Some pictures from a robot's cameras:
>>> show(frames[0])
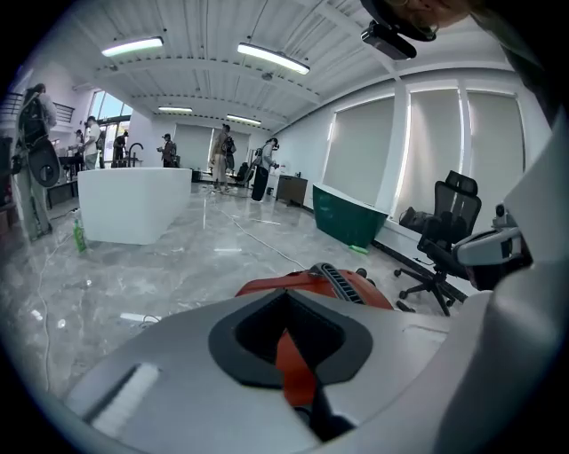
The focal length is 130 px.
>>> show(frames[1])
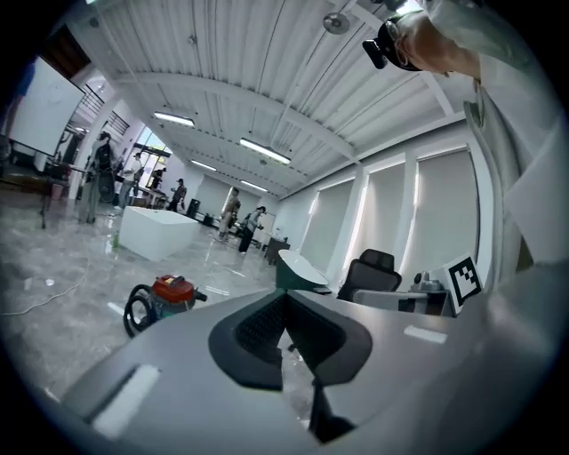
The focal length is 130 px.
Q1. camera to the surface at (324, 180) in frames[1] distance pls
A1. 11.4 feet

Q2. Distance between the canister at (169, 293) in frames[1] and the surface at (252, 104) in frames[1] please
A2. 8.3 feet

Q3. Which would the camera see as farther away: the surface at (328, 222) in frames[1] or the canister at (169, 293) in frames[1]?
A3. the surface at (328, 222) in frames[1]

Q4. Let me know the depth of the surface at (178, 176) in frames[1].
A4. 13.7 feet

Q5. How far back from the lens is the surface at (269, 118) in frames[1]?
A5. 7.0 feet

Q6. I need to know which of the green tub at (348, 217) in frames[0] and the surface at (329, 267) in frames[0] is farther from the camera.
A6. the green tub at (348, 217) in frames[0]

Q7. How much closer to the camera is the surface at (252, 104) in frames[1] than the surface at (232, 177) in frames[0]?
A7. 13.6 feet

